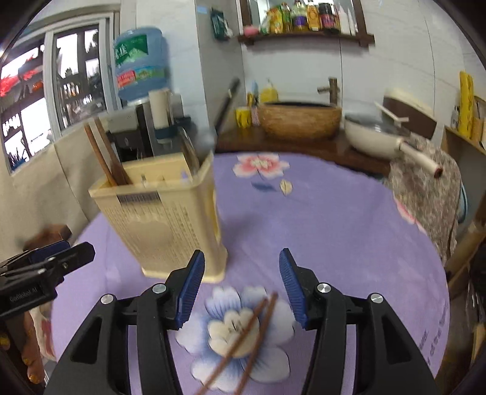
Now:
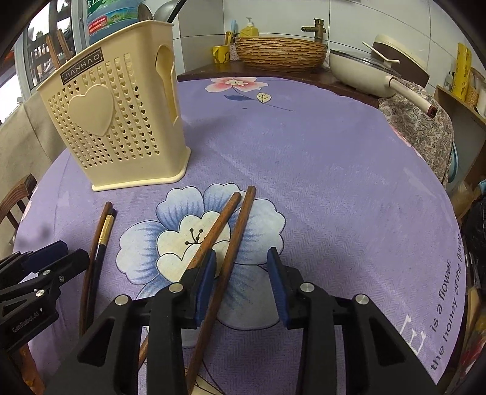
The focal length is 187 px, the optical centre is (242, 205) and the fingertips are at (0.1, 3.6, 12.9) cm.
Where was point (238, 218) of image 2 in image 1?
[265, 316]
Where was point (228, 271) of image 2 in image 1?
[257, 349]
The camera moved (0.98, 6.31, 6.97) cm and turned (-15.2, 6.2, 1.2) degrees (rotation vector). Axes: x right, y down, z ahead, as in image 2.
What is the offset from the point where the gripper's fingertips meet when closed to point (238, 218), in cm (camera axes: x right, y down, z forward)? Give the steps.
Same point in image 1: (265, 316)
Lens distortion: too large to triangulate
Depth ~ 14.6 cm
Right of the camera = (x - centre x) * depth / focal length = (238 - 242) * 14.6 / 187 = -0.3 cm
Down from the camera = (y - centre y) * depth / focal length = (218 - 205) * 14.6 / 187 = 1.0 cm
From the fingertips = (right, down, depth) - fingertips = (-0.3, 1.0, 14.6) - (0.1, 3.6, 12.9) = (-0.4, -2.6, 1.7) cm
If I closed now, would that point be between the fingertips? no
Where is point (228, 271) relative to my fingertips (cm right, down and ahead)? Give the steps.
Same point in image 1: (257, 349)
Lens distortion: too large to triangulate
Depth ~ 12.1 cm
Right of the camera ~ -1.0 cm
Down from the camera ~ 4.5 cm
From the fingertips = (right, down, depth) - fingertips = (-1.0, 4.5, 12.1) - (0.1, 3.6, 12.9) = (-1.1, 0.9, -0.8) cm
If I closed now, would that point be between the fingertips? yes
